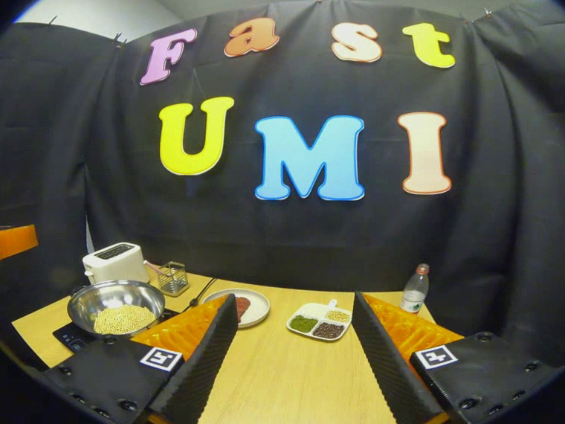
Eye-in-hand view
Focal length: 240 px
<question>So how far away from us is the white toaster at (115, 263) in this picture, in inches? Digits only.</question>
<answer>24.8</answer>
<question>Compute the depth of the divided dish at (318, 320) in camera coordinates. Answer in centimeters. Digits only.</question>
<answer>60.8</answer>
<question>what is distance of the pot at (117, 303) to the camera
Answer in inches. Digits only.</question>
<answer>20.7</answer>
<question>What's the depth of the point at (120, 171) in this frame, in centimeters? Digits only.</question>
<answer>93.6</answer>
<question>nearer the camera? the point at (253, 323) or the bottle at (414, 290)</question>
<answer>bottle at (414, 290)</answer>
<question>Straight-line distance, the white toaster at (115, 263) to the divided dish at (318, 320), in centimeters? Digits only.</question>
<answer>66.7</answer>
